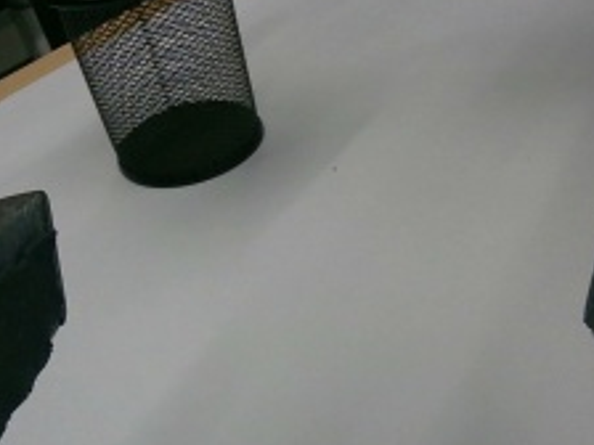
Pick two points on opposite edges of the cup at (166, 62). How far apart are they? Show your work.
Actual size ≈ 7.6 cm
Endpoints: (87, 78), (243, 47)
Apparent size = √((243 − 87)² + (78 − 47)²) = 159 px
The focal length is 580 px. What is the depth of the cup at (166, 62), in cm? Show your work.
Depth = focal length × actual size / apparent size = 580 × 7.6 / 159 = 27.7 cm
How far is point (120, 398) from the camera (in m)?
0.196
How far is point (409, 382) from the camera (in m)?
0.180
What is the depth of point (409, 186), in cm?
26.1
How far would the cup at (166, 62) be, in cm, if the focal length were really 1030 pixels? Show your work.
Depth = focal length × actual size / apparent size = 1030 × 7.6 / 159 = 49.2 cm
